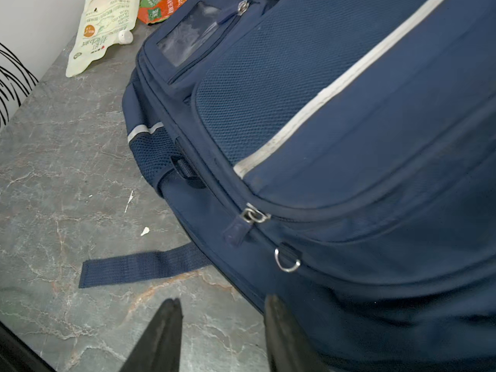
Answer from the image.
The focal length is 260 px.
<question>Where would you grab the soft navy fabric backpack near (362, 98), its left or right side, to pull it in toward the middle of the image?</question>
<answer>left</answer>
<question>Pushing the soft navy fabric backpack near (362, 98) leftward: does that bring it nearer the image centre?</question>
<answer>yes</answer>
